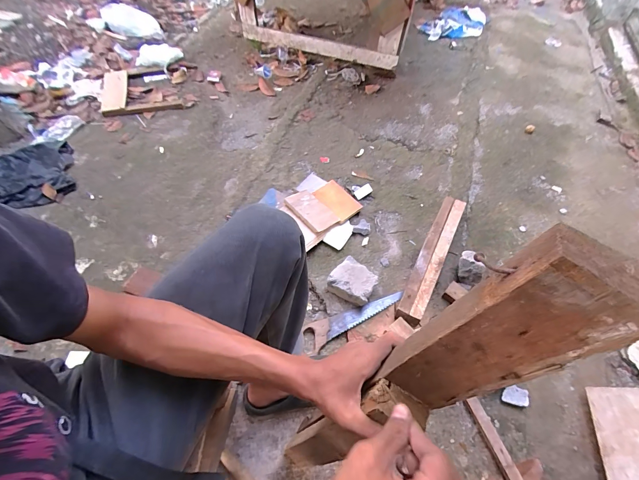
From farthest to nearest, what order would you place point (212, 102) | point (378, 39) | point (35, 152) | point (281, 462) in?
point (378, 39)
point (212, 102)
point (35, 152)
point (281, 462)

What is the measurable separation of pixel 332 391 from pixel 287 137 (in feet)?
3.903

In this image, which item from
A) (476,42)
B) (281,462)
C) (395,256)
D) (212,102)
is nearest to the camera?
(281,462)

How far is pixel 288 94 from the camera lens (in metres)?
1.539

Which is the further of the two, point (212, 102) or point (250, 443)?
point (212, 102)

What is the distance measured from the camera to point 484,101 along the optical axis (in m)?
1.601

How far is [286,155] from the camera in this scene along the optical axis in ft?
4.152

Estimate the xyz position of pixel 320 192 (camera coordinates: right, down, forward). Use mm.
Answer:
(2, -181, 1108)

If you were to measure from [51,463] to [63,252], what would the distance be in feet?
0.624

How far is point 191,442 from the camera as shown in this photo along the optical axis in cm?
37.4

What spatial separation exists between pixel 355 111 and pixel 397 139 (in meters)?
0.288

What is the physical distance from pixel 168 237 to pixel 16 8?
1900 millimetres

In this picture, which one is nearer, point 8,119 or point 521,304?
point 521,304

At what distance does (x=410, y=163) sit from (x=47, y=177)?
1456 millimetres

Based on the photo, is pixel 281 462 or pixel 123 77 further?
pixel 123 77

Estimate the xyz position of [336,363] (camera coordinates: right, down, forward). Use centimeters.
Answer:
(2.1, 14.8, 35.1)

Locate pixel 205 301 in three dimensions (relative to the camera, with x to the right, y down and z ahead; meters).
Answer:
(-0.157, 0.085, 0.402)

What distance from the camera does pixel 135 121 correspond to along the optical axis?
1.327 m

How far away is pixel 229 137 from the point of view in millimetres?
1327

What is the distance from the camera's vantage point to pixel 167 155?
1198 mm

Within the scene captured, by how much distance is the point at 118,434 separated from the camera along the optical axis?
354 mm

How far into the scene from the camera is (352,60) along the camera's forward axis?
5.676ft

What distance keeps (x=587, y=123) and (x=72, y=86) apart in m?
2.601
